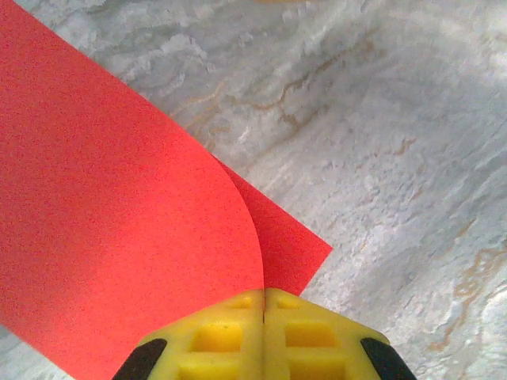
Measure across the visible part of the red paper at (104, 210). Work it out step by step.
Actual size ≈ 10.1 cm
Opposite edges: (14, 332), (171, 120)
Size in pixels = √((171 − 14)² + (332 − 120)²) = 264 px
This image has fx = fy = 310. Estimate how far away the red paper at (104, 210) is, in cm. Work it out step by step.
Distance = focal length × actual size ÷ size in pixels = 310 × 10.1 ÷ 264 = 11.9 cm
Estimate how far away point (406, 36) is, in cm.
14.5
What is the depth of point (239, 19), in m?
0.136
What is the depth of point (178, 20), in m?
0.133
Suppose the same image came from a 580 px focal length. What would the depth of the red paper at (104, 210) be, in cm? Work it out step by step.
Distance = focal length × actual size ÷ size in pixels = 580 × 10.1 ÷ 264 = 22.2 cm
